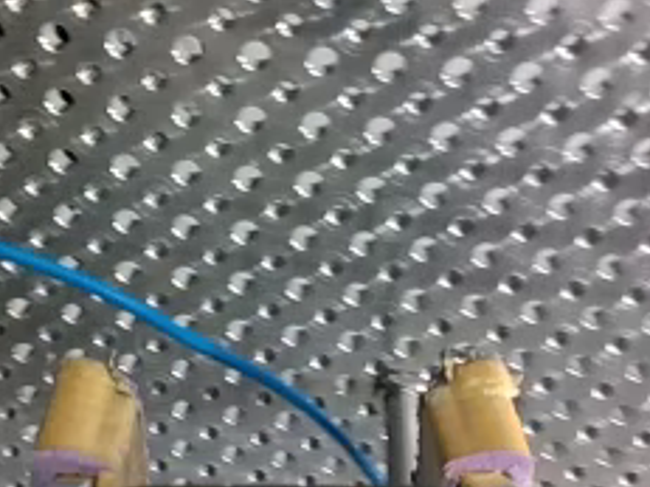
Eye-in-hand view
the thin metal post at <400, 423> z-depth	29.1 centimetres
true distance the point at <229, 446> to the thin metal post at <400, 423>	7.4 centimetres
the point at <192, 479> camera depth	33.5 centimetres
distance the point at <409, 237> to the point at <648, 471>	13.5 centimetres
the point at <552, 401> distance from lens	30.9 centimetres
Euclidean distance the point at <386, 85> to the point at <552, 401>	13.3 centimetres
3D distance between the point at <192, 479> and the point at <347, 133>	16.0 centimetres
